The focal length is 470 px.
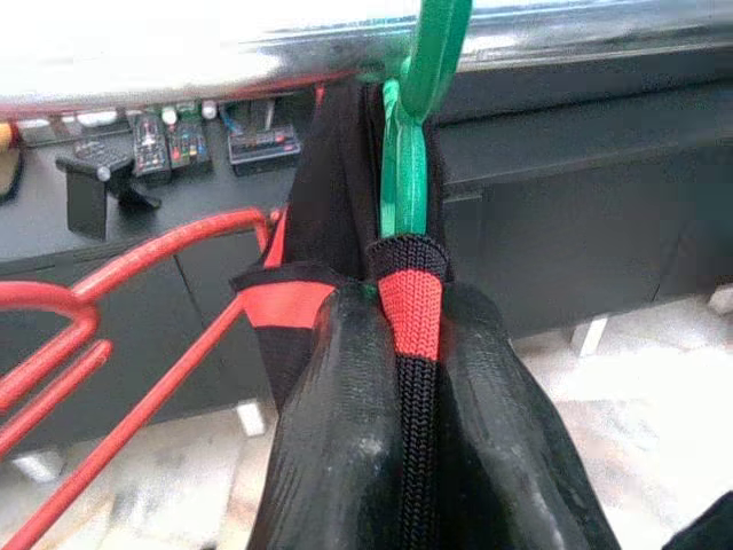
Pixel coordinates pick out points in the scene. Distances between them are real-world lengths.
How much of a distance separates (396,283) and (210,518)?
2.876 ft

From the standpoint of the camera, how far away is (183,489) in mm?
825

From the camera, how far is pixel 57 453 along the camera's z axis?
83.4cm

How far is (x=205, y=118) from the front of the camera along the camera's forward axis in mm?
695

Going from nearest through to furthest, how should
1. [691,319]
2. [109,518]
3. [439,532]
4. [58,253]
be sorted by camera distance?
[439,532] → [58,253] → [109,518] → [691,319]

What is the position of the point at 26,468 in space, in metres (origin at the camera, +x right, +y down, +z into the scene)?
(-0.586, 0.332, 0.779)

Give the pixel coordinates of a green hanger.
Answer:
(410, 160)

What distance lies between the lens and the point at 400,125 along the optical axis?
0.085 meters

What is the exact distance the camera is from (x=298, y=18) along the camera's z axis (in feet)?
0.277

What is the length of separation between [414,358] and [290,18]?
0.213ft

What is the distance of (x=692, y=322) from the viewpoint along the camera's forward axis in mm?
1052

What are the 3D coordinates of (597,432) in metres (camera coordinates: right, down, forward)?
(0.434, 0.307, 0.883)

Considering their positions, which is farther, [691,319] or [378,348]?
[691,319]

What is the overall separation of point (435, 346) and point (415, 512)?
2.3cm

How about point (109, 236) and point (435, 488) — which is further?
point (109, 236)

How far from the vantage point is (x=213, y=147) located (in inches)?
24.64

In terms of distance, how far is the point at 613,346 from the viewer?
102.7 centimetres
